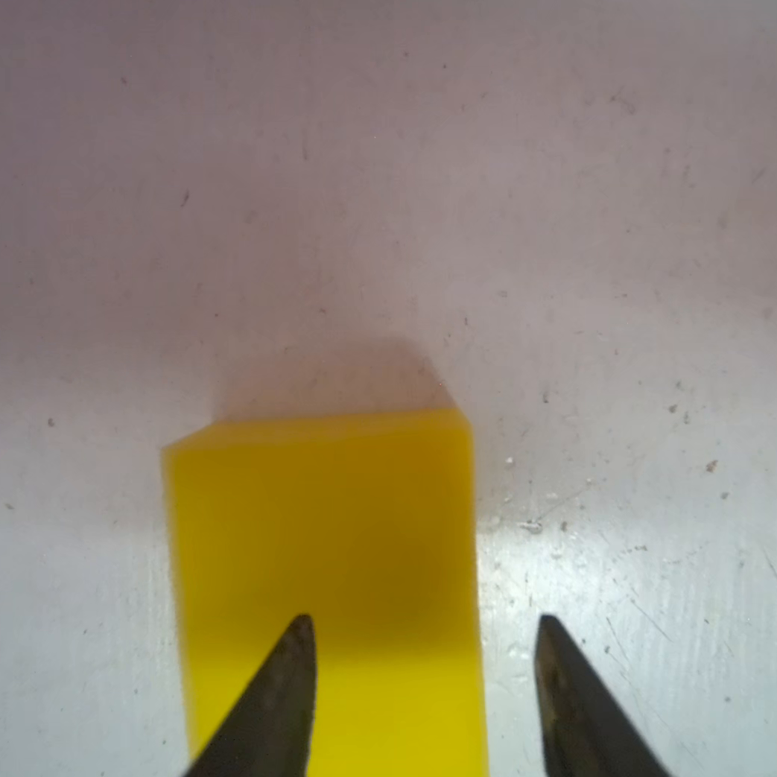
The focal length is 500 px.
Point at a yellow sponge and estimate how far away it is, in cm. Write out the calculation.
Position in the image: (322, 529)
Endpoints: (178, 624), (477, 603)
Span in the image = sqrt((477 - 178)^2 + (624 - 603)^2) = 300 px
True span ≈ 6.9 cm
Depth = focal length * true span / span in the image = 500 * 6.9 / 300 = 11.5 cm
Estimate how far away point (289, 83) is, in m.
0.134
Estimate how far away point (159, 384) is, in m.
0.138
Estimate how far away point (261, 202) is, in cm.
13.5
